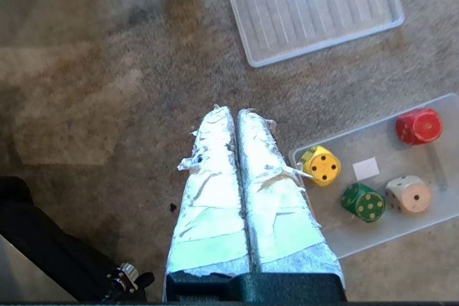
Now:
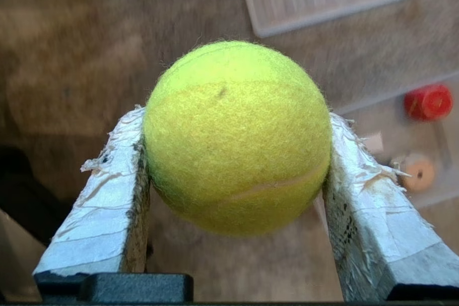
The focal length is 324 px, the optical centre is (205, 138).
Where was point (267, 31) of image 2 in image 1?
[260, 61]
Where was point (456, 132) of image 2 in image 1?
[449, 154]
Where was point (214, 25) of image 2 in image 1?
[210, 57]
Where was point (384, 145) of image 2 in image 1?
[379, 169]
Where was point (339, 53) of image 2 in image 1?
[331, 81]
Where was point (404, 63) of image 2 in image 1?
[393, 89]
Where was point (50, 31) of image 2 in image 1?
[54, 66]
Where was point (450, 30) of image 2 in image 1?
[434, 57]
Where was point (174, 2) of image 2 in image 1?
[171, 37]
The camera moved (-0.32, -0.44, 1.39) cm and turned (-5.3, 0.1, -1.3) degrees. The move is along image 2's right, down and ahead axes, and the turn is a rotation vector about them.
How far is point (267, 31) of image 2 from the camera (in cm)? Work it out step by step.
In image 1: (260, 61)
Lens distortion: small
Without the rotation = (260, 61) rotated by (5.3, -0.1, 1.3) degrees = (263, 30)
Parallax in x = 263 − 267 = -4 px, too small to triangulate
Estimated depth ≈ 52.5 cm
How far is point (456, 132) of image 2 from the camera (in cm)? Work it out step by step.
In image 1: (449, 154)
Lens distortion: small
Without the rotation = (449, 154) rotated by (5.3, -0.1, 1.3) degrees = (448, 130)
Parallax in x = 448 − 456 = -8 px, too small to triangulate
Estimated depth ≈ 54.2 cm
